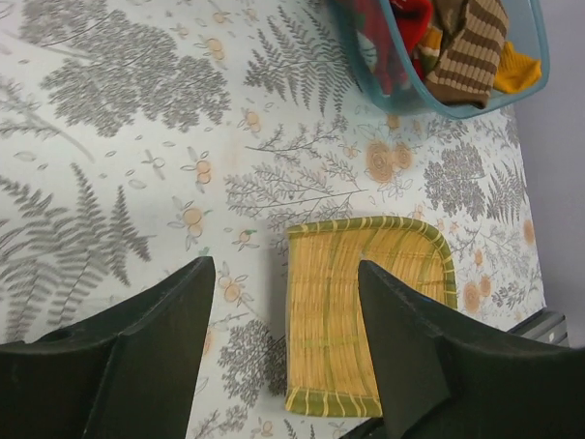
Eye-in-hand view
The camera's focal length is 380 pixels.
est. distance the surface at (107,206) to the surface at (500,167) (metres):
0.544
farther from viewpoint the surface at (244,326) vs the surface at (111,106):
surface at (244,326)
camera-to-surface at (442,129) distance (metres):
0.474
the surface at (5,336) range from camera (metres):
0.187
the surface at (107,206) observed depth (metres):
0.225
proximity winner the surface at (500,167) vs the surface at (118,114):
surface at (118,114)
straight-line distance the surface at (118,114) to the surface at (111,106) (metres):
0.006
